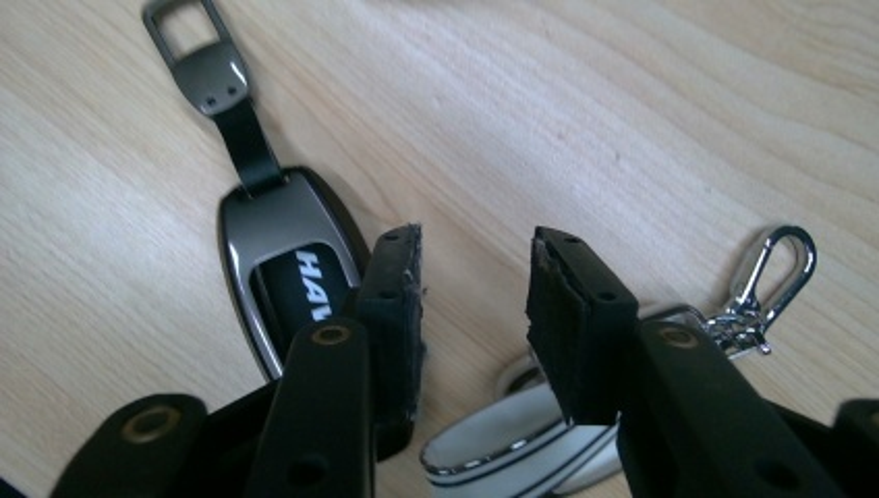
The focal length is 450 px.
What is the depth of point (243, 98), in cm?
13.0
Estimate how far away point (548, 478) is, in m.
0.106
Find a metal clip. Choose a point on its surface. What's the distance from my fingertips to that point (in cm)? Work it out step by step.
Where the fingertips would meet: at (474, 275), depth ≈ 11.2 cm
Metal clip: at (736, 326), depth ≈ 13.9 cm
Ahead = object depth - fingertip depth = 13.9 - 11.2 = 2.7 cm
Right of the fingertips ≈ 8.4 cm
Down from the fingertips ≈ 1.8 cm
Total distance = √(ahead² + right² + down²) = √(2.7² + 8.4² + 1.8²) = 9.0 cm
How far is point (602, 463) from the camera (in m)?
0.122
